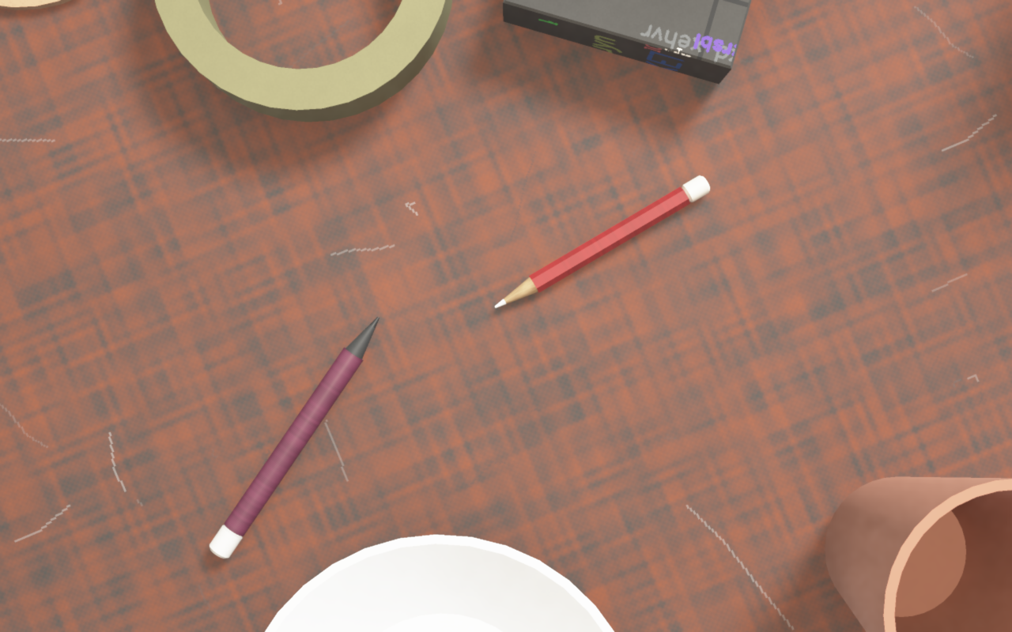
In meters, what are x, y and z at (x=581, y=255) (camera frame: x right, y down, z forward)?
(0.027, -0.022, 0.449)

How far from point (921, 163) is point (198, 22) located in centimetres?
26.1

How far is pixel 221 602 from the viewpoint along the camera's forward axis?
17.86 inches

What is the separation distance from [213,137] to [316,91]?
49mm

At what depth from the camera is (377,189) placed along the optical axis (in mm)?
457

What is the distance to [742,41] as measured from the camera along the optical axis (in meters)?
0.458

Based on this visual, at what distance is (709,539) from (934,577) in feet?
0.264

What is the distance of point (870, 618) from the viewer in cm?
36.9

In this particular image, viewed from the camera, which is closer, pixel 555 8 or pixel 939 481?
pixel 939 481

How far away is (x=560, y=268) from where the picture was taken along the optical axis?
0.449m

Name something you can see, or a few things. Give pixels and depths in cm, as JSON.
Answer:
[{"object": "pencil", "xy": [609, 239], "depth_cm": 45.0}]

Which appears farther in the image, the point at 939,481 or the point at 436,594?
the point at 436,594

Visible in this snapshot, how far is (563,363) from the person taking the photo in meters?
0.455

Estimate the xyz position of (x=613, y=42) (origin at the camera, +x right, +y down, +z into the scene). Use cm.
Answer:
(3.8, -9.6, 44.1)

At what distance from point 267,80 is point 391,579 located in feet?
0.584

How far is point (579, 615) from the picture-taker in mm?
432

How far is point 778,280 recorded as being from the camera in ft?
1.496
